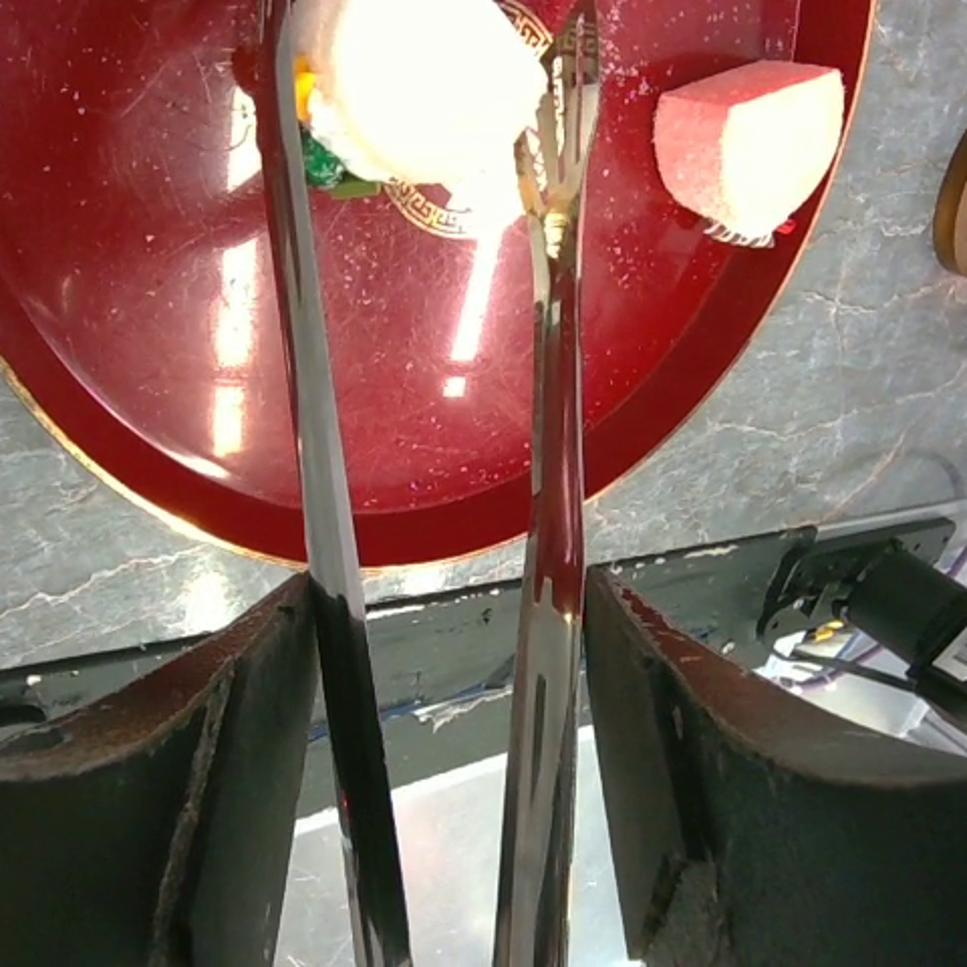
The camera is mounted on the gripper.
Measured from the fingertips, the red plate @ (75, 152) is 0.145 m away.
